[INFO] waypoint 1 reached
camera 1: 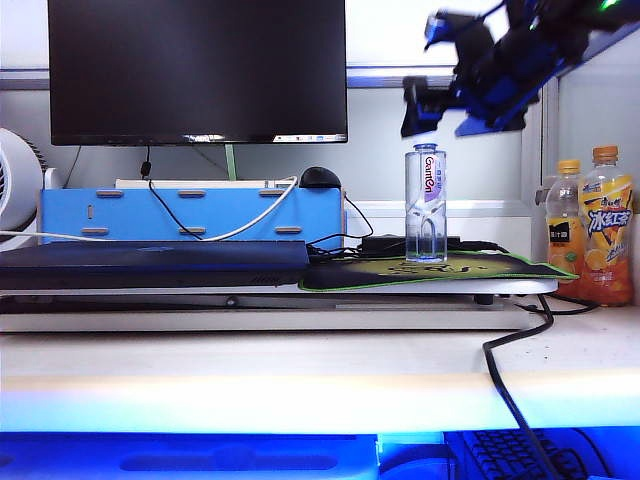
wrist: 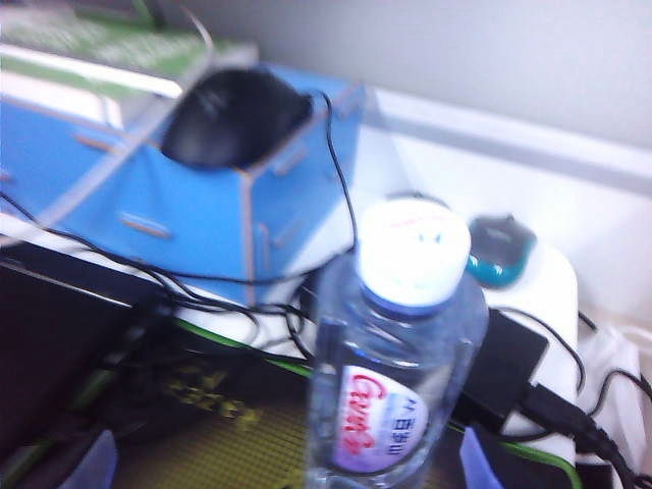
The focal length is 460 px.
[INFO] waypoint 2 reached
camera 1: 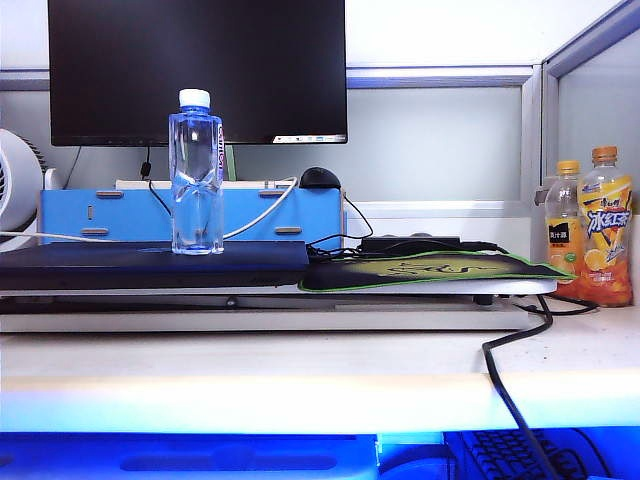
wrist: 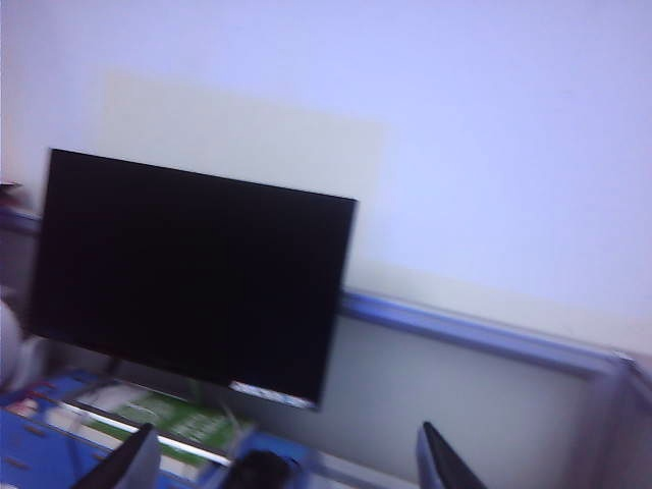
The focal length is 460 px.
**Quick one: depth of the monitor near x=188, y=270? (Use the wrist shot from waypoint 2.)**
73 centimeters.

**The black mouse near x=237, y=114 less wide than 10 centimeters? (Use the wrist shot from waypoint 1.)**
Yes.

